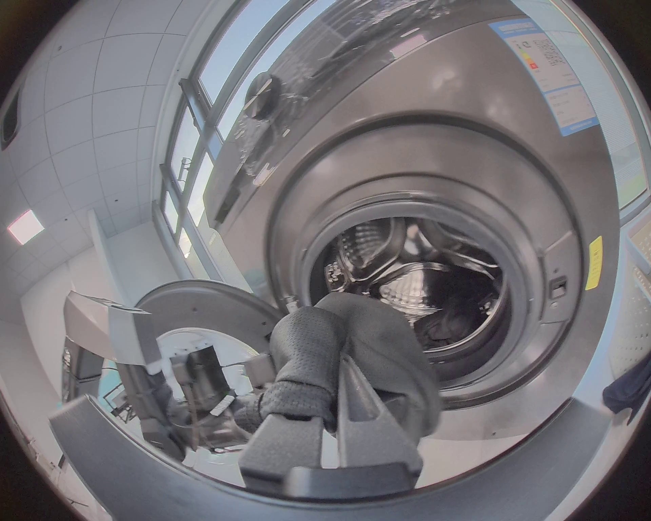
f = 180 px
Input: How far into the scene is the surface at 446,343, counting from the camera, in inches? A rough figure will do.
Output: Looks like 11 in.
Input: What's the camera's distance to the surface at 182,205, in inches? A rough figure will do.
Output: I'd say 86 in.
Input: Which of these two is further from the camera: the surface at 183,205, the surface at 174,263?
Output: The surface at 174,263, I'd say.
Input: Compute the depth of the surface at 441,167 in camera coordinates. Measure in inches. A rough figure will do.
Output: It's 5 in away.
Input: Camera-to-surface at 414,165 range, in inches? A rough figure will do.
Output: Depth: 5 in.
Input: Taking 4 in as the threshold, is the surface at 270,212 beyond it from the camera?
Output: Yep.
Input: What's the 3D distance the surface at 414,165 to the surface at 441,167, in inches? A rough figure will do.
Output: 1 in
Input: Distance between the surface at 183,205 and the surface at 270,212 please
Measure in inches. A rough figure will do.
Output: They're about 116 in apart.
